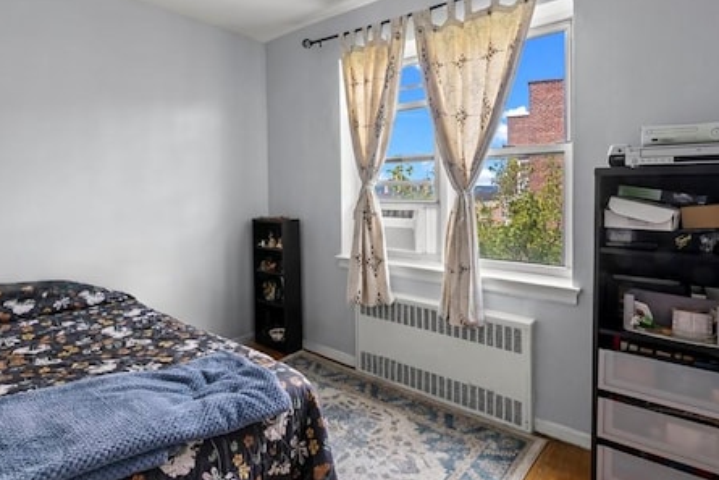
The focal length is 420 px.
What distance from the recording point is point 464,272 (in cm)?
230

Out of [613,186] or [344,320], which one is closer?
[613,186]

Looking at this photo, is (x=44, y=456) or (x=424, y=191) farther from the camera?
(x=424, y=191)

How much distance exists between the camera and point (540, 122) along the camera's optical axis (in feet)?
7.33

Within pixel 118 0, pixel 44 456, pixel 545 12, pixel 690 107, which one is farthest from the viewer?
pixel 118 0

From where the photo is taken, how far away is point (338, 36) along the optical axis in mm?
2847

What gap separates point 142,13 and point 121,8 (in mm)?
131

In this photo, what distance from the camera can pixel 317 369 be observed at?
3.09 m

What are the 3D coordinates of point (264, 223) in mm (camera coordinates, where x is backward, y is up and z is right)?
(-3405, 143, -766)

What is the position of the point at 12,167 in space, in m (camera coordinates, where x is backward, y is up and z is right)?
(-2.36, 0.42, -1.96)

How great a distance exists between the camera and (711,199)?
1643 mm

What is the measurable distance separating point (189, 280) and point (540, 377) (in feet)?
8.00

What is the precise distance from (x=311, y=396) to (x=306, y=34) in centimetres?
267

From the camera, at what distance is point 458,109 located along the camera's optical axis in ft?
7.48

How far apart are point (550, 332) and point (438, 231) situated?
86 centimetres

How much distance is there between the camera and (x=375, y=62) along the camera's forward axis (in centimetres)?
260

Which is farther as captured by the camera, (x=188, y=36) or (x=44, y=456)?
(x=188, y=36)

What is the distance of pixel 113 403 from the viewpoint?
4.13 feet

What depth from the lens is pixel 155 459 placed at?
1113 mm

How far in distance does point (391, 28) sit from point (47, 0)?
2.04 metres

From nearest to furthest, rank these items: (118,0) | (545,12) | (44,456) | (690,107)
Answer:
(44,456)
(690,107)
(545,12)
(118,0)

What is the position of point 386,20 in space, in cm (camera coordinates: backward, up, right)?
(-262, 143, 18)

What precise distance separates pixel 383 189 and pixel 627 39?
1.61 metres
